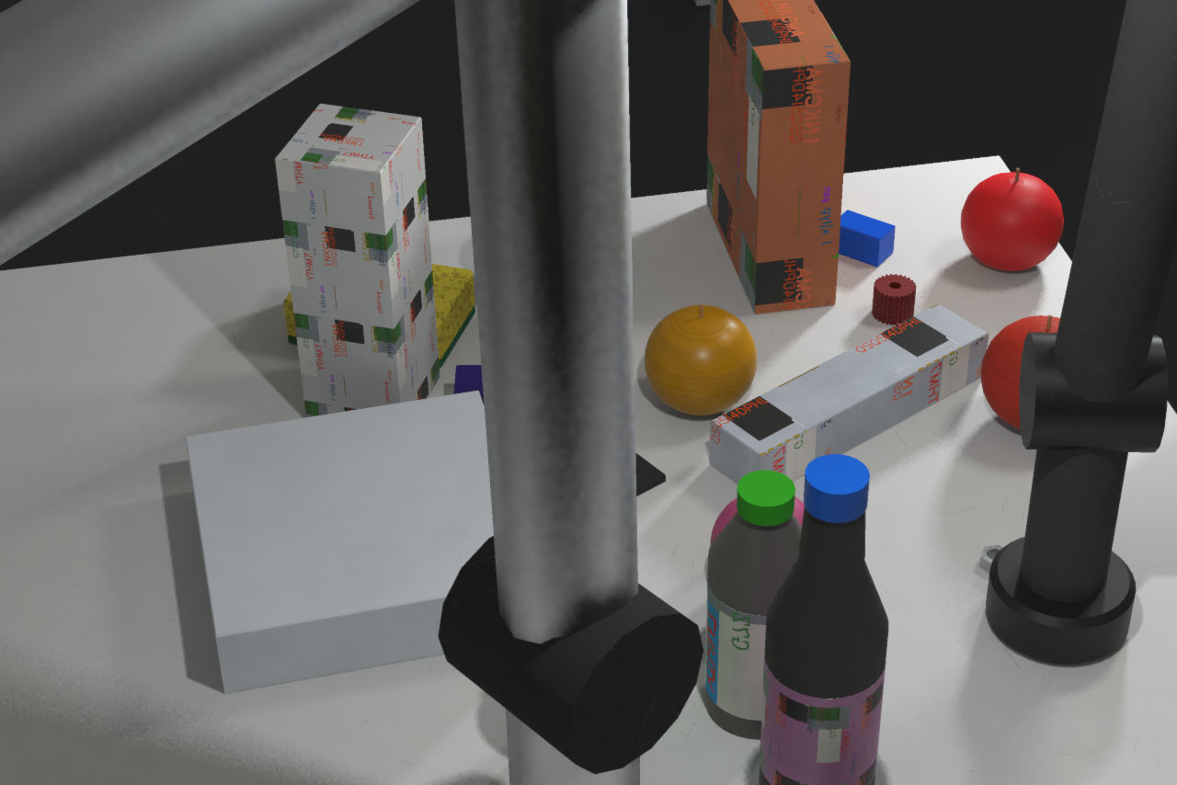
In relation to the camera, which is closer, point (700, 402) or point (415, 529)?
point (415, 529)

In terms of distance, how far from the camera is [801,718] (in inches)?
41.30

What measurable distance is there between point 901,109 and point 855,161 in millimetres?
193

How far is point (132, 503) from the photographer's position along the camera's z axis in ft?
4.42

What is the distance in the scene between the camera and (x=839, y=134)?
142.7 centimetres

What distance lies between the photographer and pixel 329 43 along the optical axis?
678mm

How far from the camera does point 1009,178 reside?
1.52 metres

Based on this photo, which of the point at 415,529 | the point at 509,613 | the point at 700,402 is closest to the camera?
the point at 509,613

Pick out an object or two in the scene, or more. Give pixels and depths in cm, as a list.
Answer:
- box (777, 148): 142.5 cm
- block (865, 238): 154.1 cm

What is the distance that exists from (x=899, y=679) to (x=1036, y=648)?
0.08 metres

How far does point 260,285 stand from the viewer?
1.54m

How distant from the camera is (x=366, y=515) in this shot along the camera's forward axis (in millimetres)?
1265

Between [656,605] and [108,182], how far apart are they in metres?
0.38

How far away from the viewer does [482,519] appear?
1260mm

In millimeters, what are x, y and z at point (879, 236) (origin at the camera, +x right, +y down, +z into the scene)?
(210, -112, 1537)

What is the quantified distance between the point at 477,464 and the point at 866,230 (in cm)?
39.6

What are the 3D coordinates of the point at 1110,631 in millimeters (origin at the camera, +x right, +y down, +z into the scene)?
(295, 135, 1205)

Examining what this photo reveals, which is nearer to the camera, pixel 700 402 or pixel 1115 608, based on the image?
pixel 1115 608
